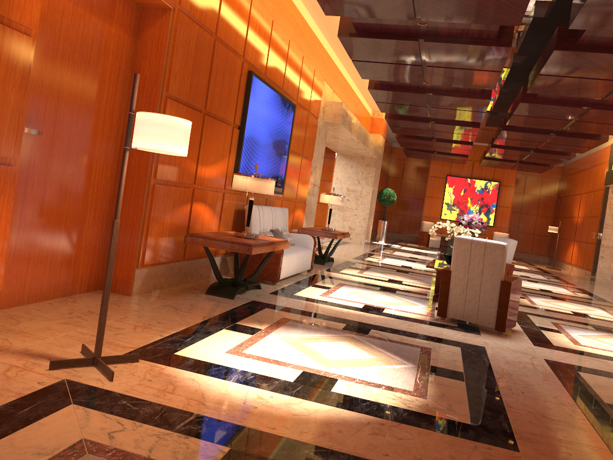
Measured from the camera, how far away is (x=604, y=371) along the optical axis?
4.63 m

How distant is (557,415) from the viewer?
329cm

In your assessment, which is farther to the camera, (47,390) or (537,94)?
(537,94)

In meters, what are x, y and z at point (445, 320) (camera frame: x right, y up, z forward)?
(1.55, -1.24, 5.92)

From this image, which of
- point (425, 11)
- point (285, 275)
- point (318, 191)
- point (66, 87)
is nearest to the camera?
point (66, 87)

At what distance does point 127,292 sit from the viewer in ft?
15.9

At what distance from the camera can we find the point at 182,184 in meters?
5.42

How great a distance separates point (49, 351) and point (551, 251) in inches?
839

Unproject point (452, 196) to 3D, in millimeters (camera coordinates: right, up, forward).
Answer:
(5642, 488, 20530)

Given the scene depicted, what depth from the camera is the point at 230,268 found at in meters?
7.09

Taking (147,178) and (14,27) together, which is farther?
(147,178)

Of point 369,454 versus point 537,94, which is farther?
point 537,94

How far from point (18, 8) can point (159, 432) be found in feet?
8.33

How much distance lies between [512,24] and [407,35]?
1.40 meters

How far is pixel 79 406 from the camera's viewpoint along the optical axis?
2449 millimetres

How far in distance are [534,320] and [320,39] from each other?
19.7 ft

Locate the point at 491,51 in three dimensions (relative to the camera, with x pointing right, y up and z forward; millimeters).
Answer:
(2327, 1971, 6663)

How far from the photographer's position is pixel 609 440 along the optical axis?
3001mm

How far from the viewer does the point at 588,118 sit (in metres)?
9.48

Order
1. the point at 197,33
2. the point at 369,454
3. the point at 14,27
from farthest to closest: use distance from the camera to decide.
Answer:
the point at 197,33
the point at 14,27
the point at 369,454

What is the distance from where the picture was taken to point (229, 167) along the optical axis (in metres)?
6.44

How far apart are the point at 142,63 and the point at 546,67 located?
16.9ft

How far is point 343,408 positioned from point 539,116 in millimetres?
8632
